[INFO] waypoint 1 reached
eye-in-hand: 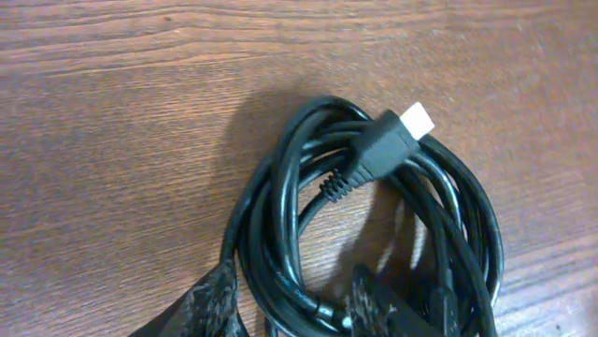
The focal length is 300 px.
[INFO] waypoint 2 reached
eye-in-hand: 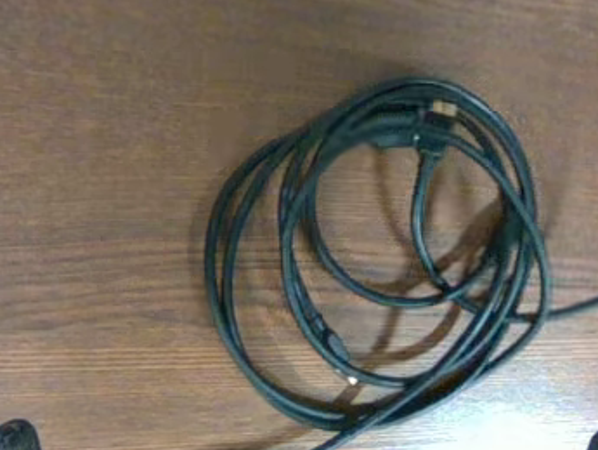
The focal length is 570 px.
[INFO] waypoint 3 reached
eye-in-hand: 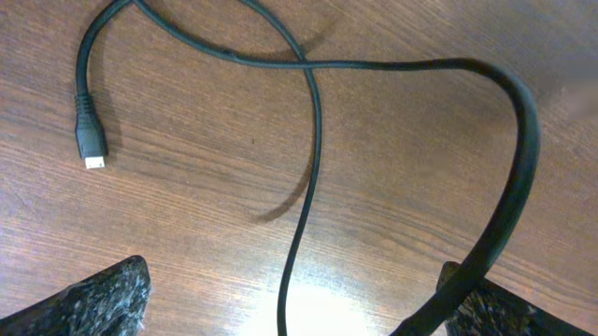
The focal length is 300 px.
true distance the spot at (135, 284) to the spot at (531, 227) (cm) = 40.5
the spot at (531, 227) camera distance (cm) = 34.3
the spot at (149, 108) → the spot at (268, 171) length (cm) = 9.4
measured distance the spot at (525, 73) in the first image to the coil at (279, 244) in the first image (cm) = 19.8
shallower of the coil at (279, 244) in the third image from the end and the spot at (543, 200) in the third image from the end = coil at (279, 244) in the third image from the end
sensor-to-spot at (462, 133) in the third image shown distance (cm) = 29.3
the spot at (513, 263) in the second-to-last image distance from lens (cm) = 30.7
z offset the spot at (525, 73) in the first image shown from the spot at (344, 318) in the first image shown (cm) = 8.0
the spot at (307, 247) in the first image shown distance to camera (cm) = 14.3
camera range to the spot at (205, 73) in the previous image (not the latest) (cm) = 28.3
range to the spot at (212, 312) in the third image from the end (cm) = 6.4
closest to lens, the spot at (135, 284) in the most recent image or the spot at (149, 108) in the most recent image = spot at (135, 284) in the most recent image
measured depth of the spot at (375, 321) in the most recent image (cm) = 29.2
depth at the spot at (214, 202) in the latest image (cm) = 22.8
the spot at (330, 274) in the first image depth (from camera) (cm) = 14.4
